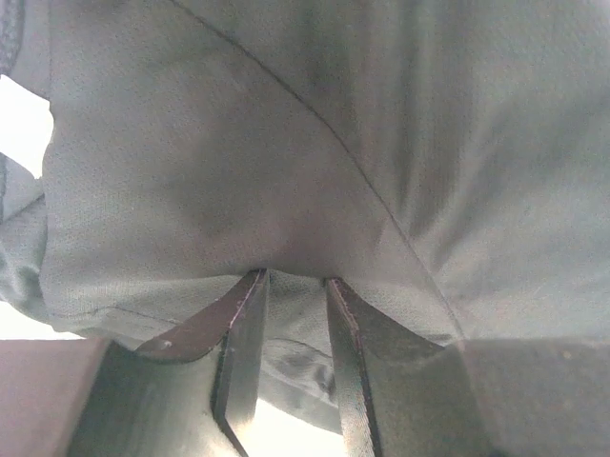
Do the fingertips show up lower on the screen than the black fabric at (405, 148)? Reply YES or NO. YES
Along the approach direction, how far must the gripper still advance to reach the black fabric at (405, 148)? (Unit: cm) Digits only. 1.1
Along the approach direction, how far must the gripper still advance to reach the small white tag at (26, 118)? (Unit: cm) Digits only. 2.0
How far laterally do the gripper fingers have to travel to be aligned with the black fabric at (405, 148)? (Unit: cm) right: 3.4
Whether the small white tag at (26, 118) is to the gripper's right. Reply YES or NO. NO
